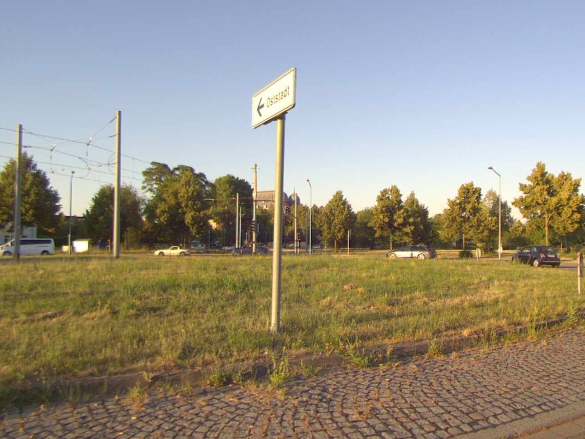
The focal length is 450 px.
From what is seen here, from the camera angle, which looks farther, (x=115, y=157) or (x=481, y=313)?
(x=115, y=157)

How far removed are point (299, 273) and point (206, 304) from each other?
5.56 meters

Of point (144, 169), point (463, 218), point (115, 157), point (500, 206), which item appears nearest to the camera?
point (115, 157)

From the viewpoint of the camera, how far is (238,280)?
34.5 ft

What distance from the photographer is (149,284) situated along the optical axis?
9.67 metres

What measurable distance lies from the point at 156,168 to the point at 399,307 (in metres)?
67.1

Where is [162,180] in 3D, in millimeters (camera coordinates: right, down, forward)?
(-19217, -5486, 68143)

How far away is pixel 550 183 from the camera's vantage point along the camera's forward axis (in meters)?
47.2

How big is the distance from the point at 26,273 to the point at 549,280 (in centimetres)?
1388

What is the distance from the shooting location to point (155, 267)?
13725mm

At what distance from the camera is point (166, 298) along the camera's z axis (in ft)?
26.2

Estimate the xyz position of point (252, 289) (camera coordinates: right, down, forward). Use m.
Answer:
(-0.82, 1.41, 9.40)

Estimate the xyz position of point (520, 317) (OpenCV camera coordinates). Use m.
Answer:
(3.53, 1.46, 6.61)

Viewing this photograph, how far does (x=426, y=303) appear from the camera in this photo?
7.28 m

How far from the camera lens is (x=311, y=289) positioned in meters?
9.21

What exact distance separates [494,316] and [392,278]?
187 inches

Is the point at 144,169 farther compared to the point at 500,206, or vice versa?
the point at 144,169

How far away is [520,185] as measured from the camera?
1916 inches

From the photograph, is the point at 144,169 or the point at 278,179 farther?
the point at 144,169

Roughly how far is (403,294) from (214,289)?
387cm

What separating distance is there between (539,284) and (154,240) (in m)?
76.7

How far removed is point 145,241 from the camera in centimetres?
8076

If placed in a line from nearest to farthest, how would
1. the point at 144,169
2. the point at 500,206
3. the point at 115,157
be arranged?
the point at 115,157
the point at 500,206
the point at 144,169
